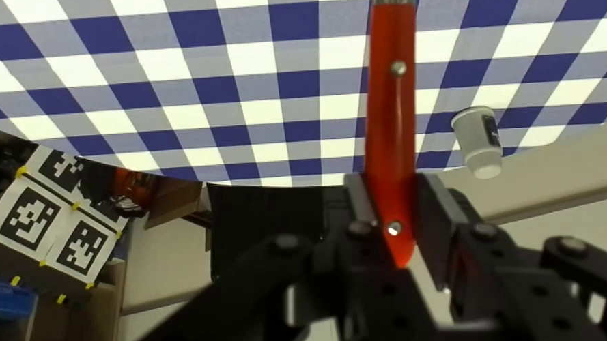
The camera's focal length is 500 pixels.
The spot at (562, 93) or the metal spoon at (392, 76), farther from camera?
spot at (562, 93)
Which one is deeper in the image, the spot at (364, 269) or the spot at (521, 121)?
spot at (521, 121)
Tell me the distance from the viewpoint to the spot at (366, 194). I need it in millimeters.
151
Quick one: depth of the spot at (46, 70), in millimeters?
450
